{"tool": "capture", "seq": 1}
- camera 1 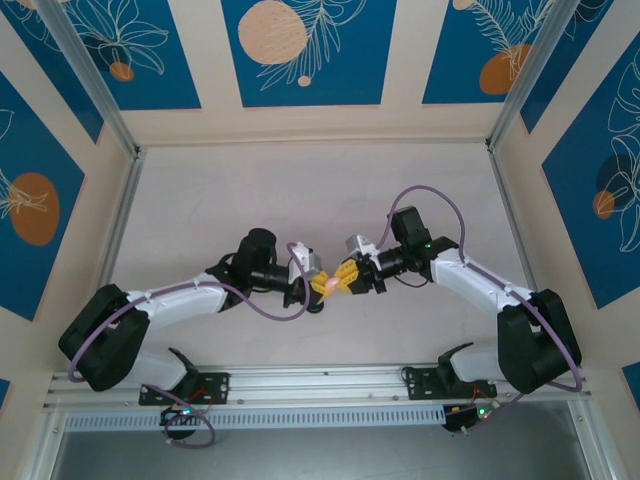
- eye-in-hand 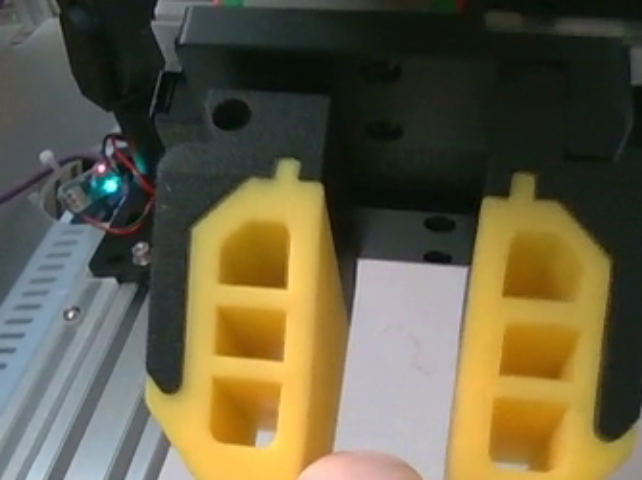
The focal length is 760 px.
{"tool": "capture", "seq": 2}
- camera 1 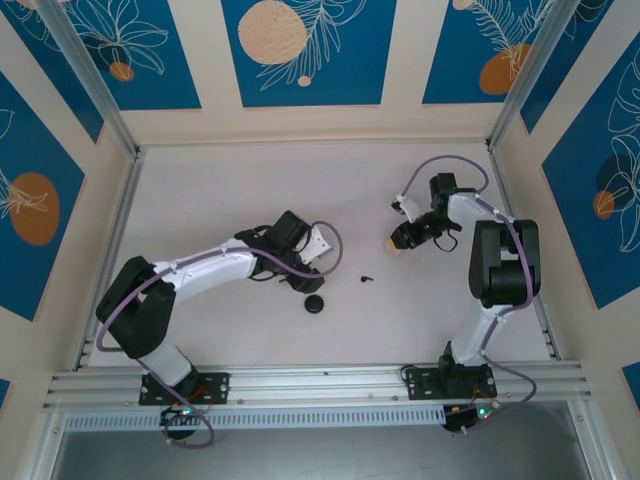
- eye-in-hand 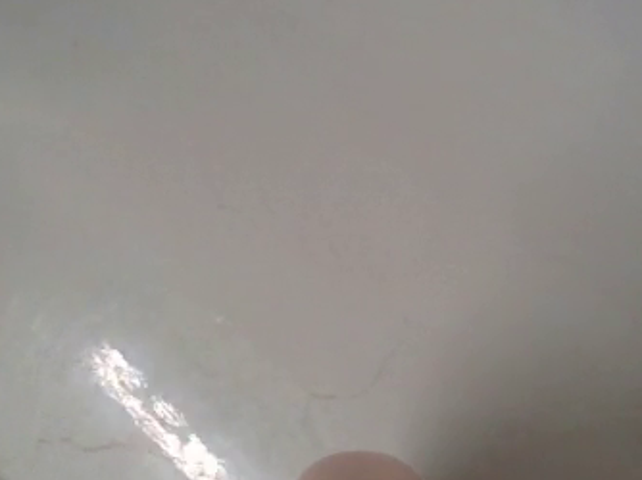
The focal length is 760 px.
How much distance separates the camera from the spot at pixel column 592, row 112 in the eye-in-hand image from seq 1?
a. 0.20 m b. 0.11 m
b.
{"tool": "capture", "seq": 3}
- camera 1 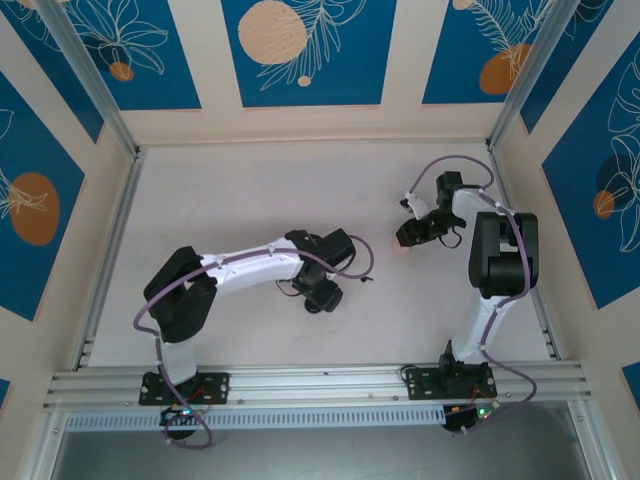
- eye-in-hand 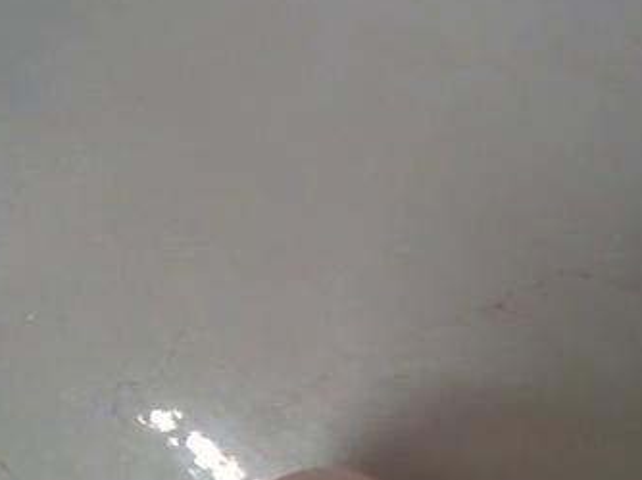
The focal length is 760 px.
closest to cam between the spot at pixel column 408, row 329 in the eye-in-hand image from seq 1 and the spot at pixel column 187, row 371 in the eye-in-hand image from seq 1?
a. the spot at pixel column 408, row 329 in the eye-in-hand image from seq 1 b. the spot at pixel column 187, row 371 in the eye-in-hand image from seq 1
b.
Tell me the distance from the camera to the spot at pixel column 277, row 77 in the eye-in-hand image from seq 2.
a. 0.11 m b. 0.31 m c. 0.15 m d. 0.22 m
c.
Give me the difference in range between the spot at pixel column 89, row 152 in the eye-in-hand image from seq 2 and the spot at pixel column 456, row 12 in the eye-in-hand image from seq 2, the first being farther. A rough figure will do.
0.04 m.
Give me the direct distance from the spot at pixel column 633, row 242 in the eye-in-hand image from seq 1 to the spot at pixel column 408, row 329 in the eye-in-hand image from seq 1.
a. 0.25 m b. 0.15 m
a.
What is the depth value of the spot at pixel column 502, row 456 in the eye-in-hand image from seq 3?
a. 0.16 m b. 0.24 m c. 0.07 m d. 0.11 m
d.
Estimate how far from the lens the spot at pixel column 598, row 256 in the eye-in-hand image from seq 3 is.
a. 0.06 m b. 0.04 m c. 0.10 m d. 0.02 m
c.
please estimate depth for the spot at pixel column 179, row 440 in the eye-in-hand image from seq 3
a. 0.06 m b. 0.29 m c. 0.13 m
c.
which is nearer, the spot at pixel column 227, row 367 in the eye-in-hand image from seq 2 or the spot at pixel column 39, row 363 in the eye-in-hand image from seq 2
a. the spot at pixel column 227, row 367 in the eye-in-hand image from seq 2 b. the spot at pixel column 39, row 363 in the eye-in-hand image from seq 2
a.
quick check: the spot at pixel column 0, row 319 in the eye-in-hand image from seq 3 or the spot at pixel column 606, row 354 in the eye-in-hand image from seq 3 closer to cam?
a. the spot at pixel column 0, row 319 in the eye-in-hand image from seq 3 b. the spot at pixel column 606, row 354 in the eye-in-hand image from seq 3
b.
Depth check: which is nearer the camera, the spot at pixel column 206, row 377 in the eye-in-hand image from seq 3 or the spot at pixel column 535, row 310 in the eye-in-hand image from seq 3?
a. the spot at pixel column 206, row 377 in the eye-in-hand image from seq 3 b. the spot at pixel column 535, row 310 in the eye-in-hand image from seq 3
b.
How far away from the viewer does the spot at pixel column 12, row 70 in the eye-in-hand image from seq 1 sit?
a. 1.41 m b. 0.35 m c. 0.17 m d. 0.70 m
d.
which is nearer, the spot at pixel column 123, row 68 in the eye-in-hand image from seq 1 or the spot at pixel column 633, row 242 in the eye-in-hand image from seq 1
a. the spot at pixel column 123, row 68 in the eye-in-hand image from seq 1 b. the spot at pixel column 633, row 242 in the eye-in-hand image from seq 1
b.
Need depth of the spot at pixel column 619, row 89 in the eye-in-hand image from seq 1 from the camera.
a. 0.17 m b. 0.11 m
b.
